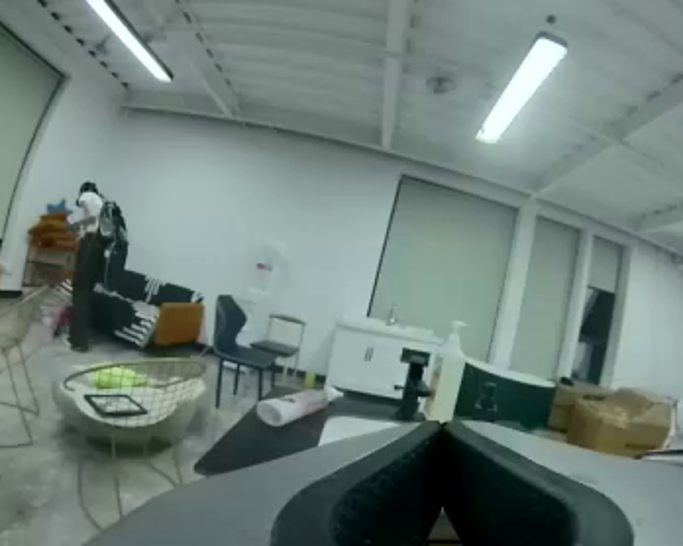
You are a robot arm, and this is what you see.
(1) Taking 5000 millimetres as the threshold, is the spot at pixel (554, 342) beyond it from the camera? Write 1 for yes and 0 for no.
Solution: 0
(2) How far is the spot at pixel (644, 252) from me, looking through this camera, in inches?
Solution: 116.4 inches
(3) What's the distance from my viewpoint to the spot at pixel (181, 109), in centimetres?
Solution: 356.8 centimetres
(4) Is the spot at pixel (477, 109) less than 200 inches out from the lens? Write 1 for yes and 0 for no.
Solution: 1
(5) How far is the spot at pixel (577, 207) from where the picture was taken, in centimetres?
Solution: 296.9 centimetres
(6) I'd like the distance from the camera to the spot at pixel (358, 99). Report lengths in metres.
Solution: 2.808 metres
